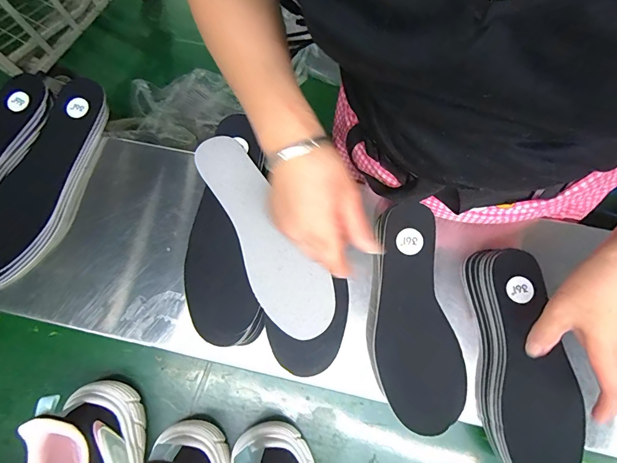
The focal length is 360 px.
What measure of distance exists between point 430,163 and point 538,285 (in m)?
0.195

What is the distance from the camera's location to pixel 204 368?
0.414 m

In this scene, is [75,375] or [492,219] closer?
[492,219]

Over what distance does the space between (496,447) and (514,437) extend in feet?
0.084

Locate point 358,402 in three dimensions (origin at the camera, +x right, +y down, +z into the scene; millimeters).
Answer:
(56, 193, 412)

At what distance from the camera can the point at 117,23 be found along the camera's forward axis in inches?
60.13

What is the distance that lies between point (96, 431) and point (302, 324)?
21.9cm

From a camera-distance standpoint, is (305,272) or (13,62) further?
(13,62)

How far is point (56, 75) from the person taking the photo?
1.350m

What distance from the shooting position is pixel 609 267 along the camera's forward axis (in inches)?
10.94

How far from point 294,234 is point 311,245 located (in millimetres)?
16

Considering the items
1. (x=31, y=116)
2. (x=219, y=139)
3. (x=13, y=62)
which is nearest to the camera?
(x=219, y=139)

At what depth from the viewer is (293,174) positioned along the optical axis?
0.270m

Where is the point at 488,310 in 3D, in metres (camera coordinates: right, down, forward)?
(0.190, 0.084, 0.391)

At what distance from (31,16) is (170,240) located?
4.422 ft

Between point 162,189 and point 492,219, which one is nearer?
point 492,219

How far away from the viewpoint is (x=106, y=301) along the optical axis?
1.361 ft

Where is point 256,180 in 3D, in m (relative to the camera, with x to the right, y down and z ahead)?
(-0.058, -0.056, 0.398)

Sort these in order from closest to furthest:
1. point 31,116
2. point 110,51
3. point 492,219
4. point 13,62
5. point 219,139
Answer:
1. point 492,219
2. point 219,139
3. point 31,116
4. point 13,62
5. point 110,51

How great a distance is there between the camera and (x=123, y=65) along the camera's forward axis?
1568mm

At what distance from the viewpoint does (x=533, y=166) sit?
0.859 ft

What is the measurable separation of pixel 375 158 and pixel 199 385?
0.321m

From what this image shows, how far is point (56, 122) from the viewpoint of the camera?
0.459 meters
